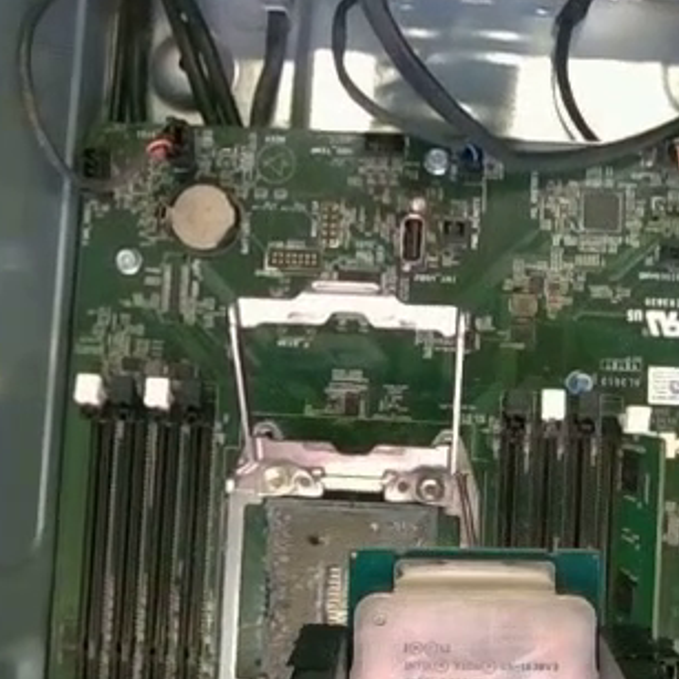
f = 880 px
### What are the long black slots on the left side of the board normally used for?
They are normally used for holding memory modules.

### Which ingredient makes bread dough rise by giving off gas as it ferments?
Yeast

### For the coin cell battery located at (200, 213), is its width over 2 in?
No

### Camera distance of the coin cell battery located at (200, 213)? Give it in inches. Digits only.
10.5

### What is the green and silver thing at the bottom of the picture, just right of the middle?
It is a computer processor chip with a metal lid.

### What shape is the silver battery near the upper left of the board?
It is round and flat, like a coin.

